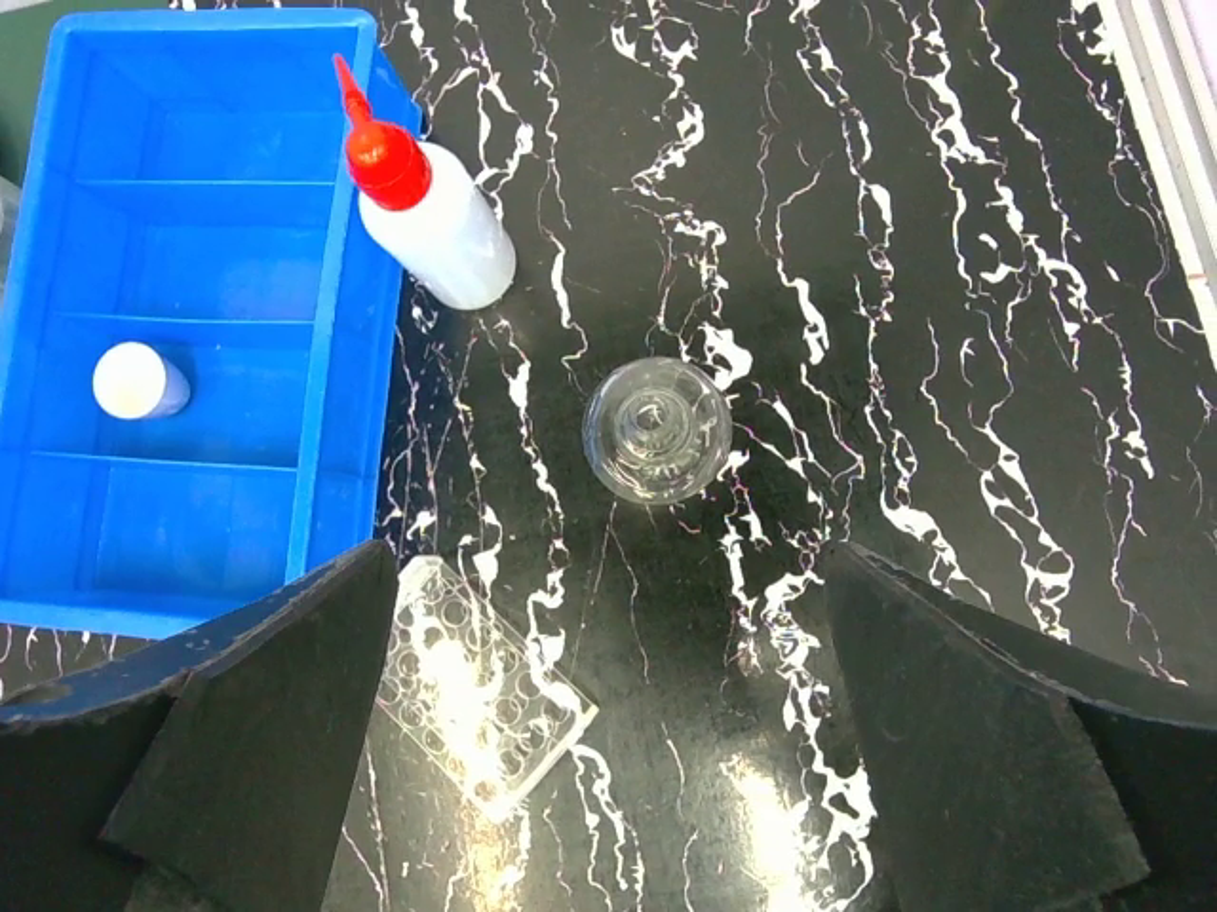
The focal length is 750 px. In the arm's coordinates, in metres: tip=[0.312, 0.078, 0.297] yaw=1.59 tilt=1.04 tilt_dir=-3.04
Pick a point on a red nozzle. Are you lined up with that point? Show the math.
Red nozzle: at (392, 168)
Where the gripper would land if lowered vertically: (691, 579)
Offset right in the image ≈ -0.121 m
Offset up in the image ≈ 0.183 m
Image right, in the arm's axes = (cos(yaw), sin(yaw)) = (cos(1.59), sin(1.59)) = (-0.019, 1.000)
Image up, in the arm's axes = (-sin(yaw), cos(yaw)) = (-1.000, -0.019)
Move = offset right * image right + offset up * image up = -0.121 * (-0.019, 1.000) + 0.183 * (-1.000, -0.019) = (-0.181, -0.124) m
Target = tip + move = (0.312, 0.078) + (-0.181, -0.124) = (0.131, -0.046) m
Distance to move = sqrt((-0.181)^2 + (-0.124)^2) = 0.219 m
Lined up (within 0.02 m)? 0.219 >= 0.02, so no
